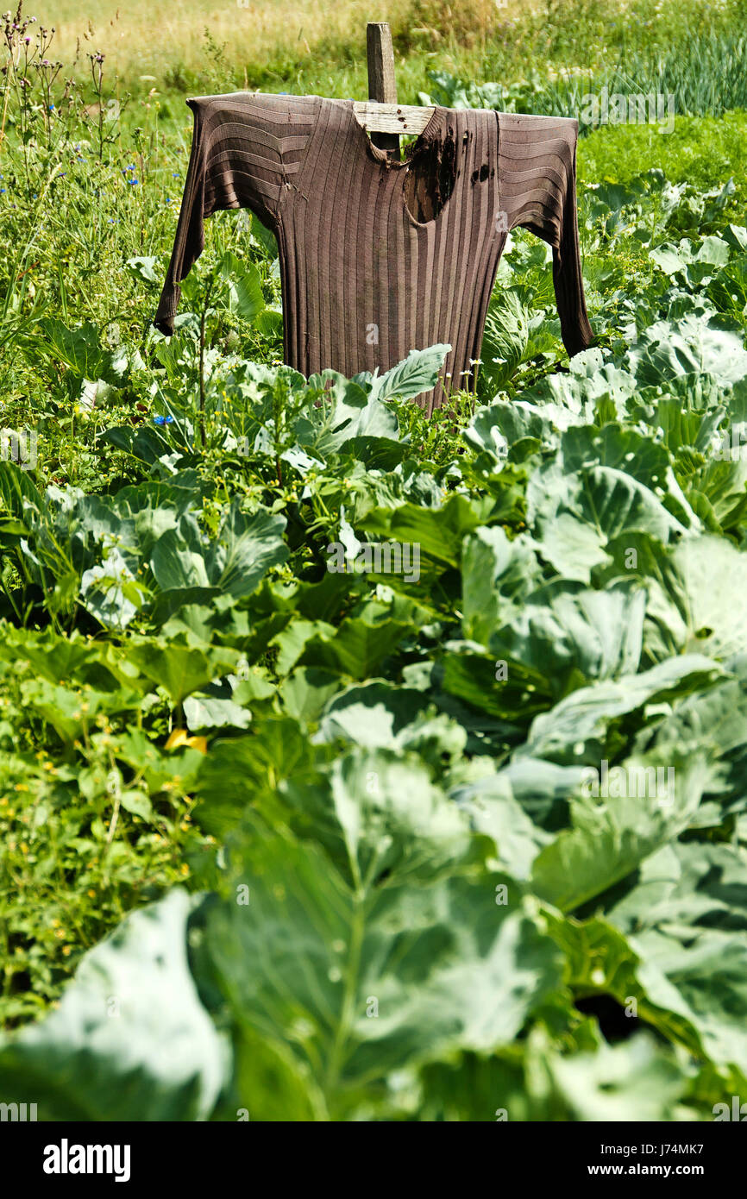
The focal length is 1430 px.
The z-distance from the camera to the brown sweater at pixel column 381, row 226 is 3.02 metres.
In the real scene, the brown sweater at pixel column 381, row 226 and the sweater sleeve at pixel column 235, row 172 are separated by 0.34 metres, point to point.
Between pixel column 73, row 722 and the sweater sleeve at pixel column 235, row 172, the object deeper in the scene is the sweater sleeve at pixel column 235, row 172.
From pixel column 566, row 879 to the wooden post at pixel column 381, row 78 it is 2.10 metres.
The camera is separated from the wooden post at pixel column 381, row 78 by 3.20 metres.
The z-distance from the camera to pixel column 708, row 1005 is 1.73 metres.
